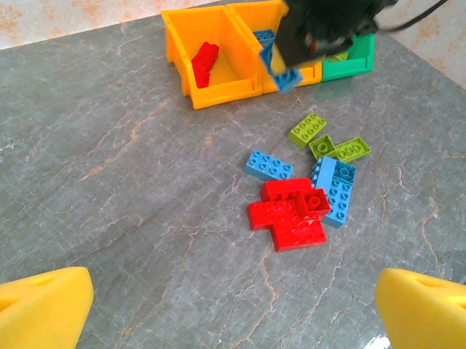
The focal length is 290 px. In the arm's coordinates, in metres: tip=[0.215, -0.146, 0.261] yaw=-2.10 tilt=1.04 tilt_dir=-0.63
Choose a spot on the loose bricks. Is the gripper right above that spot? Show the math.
Loose bricks: pixel (290, 218)
Where the gripper would land: (196, 335)
Error right in the image ≈ 0.112 m
Error up in the image ≈ 0.133 m
Image right, in the arm's axes = (cos(yaw), sin(yaw)) = (cos(-2.10), sin(-2.10)) = (-0.505, -0.863)
Image up, in the arm's axes = (-sin(yaw), cos(yaw)) = (0.863, -0.505)
Move = error right · image right + error up · image up = 0.112 · (-0.505, -0.863) + 0.133 · (0.863, -0.505) = (0.058, -0.164) m
Target = tip + move = (0.215, -0.146) + (0.058, -0.164) = (0.273, -0.310) m
Length of the move = √(0.058² + (-0.164)²) = 0.174 m
Lined up (within 0.02 m)? 0.174 ≥ 0.02, so no
